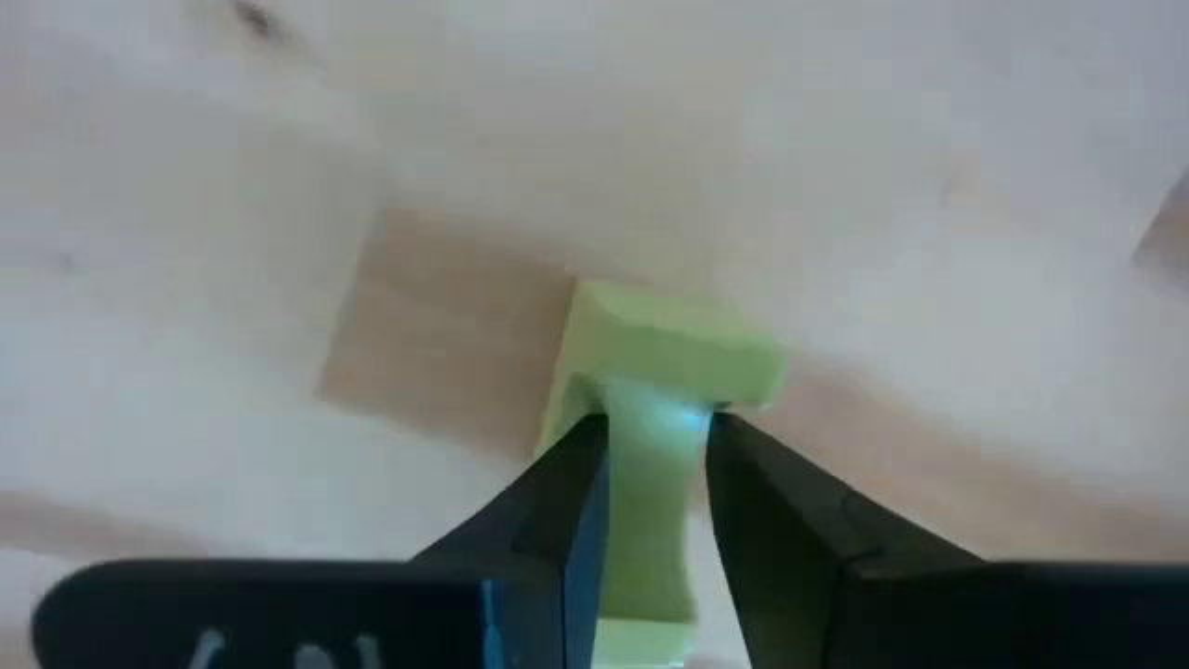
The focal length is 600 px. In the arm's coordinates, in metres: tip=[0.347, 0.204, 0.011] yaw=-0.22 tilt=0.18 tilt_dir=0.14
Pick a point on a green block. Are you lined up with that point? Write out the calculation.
Green block: at (654, 398)
Spot straight below the gripper: (644, 409)
Gap right in the picture ≈ 0.002 m
Gap up in the picture ≈ 0.003 m
Picture right, in the arm's axes = (cos(yaw), sin(yaw)) = (cos(-0.22), sin(-0.22)) = (0.976, -0.218)
Picture up, in the arm's axes = (-sin(yaw), cos(yaw)) = (0.218, 0.976)
Move = gap right * picture right + gap up * picture up = 0.002 * (0.976, -0.218) + 0.003 * (0.218, 0.976) = (0.003, 0.002) m
New position = tip + move = (0.347, 0.204) + (0.003, 0.002) = (0.350, 0.206) m
Length of the move = sqrt(0.003^2 + 0.002^2) = 0.004 m
Lined up (within 0.02 m)? 0.004 < 0.02, so yes
